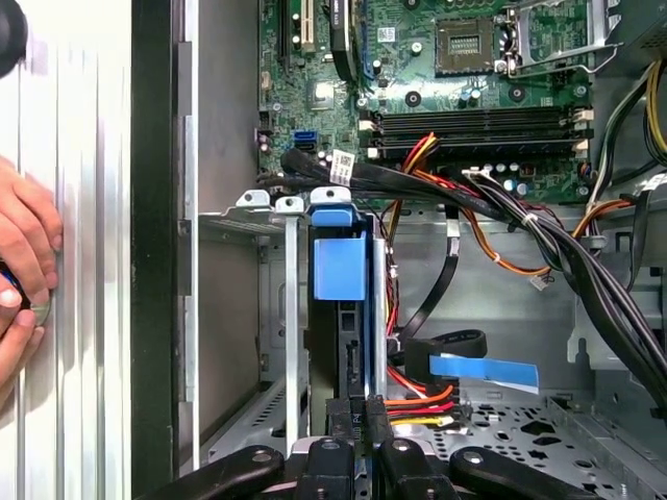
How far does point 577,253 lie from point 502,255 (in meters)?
0.092

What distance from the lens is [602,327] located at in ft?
0.628

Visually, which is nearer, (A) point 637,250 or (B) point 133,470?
(B) point 133,470

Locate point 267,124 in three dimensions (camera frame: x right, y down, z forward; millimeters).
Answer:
(-49, -100, 319)

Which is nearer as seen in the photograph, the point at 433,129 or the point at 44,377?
the point at 433,129

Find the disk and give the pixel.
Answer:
[339, 265]

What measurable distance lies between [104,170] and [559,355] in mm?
405

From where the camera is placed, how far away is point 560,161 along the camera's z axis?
0.971 feet

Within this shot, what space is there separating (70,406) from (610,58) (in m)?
0.506

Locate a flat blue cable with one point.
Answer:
(485, 370)

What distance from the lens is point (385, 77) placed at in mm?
313

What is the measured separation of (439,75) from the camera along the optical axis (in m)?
0.307

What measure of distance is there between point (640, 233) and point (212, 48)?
0.261 meters

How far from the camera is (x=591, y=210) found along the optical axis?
0.271m

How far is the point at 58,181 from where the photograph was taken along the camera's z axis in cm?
36.9

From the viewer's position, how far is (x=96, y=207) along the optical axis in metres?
0.364

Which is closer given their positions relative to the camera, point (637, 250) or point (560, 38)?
point (637, 250)

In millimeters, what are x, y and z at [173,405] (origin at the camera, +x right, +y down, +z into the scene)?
(-65, 62, 168)

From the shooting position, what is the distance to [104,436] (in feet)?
1.181
